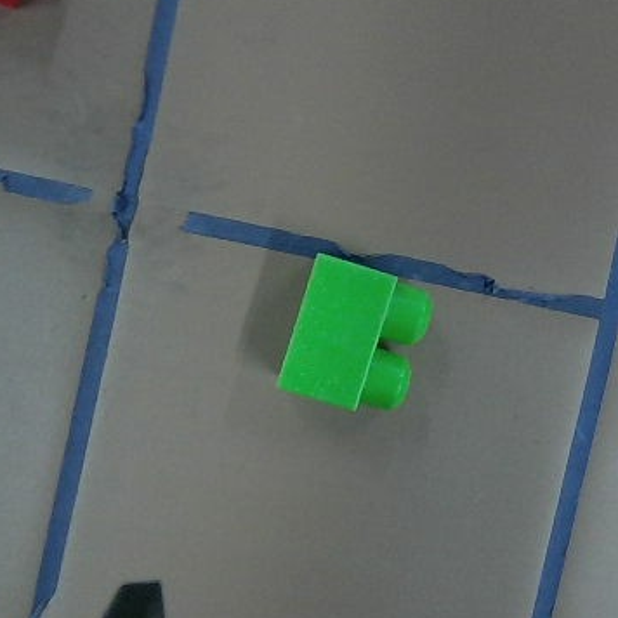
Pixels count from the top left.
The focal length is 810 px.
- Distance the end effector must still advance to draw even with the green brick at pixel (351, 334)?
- I'd say 0.201 meters.
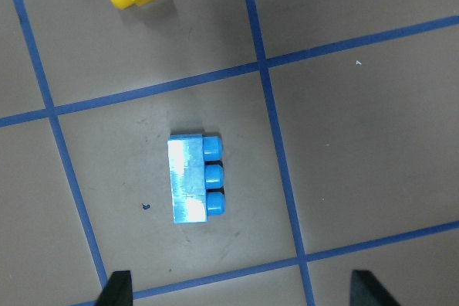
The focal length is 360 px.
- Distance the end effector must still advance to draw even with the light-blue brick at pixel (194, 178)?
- I'd say 0.227 meters.
